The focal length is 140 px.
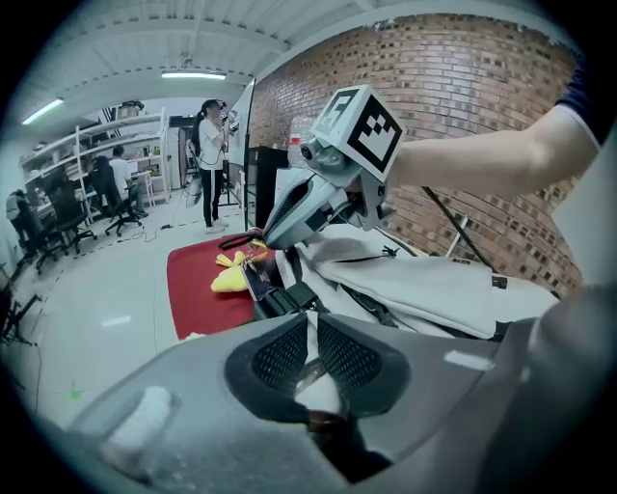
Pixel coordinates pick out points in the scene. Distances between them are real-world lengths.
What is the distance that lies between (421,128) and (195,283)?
126.5cm

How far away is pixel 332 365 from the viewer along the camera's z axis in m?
0.083

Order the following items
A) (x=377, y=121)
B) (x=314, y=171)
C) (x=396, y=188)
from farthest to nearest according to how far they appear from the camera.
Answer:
1. (x=396, y=188)
2. (x=314, y=171)
3. (x=377, y=121)

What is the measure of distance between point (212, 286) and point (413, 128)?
123.8 centimetres

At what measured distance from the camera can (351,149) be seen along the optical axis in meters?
0.101

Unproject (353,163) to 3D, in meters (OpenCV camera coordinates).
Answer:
(0.039, -0.072, 0.119)

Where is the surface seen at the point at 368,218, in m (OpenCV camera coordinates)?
(0.075, -0.032, 0.179)

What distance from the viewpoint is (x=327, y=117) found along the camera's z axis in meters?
0.116

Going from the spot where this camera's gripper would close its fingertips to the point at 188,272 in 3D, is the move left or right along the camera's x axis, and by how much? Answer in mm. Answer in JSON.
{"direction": "left", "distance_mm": 221}

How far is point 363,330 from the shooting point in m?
0.076

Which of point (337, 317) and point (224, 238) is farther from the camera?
point (224, 238)

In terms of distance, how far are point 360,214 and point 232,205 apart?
2.884 m

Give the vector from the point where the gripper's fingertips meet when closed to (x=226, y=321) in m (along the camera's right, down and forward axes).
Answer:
(-0.117, 0.049, 0.050)

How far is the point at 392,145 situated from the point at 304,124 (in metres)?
1.242

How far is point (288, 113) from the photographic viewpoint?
1.480 meters

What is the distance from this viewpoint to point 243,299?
19.3 cm

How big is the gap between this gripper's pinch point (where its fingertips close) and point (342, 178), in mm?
114

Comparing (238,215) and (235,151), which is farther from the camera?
(238,215)

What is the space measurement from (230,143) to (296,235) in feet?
7.914

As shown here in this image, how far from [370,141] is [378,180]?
1.55 inches

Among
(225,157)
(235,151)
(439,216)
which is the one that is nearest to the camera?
(439,216)

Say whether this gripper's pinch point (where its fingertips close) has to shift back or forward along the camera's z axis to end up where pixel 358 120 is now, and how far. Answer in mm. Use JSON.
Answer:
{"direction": "back", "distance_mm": 20}

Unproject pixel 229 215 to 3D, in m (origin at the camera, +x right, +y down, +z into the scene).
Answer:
(-1.316, -0.451, 2.186)

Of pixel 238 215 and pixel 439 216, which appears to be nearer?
pixel 439 216

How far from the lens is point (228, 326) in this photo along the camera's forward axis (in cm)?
15.5

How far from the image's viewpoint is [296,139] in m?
1.042

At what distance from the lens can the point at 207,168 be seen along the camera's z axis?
1.243m
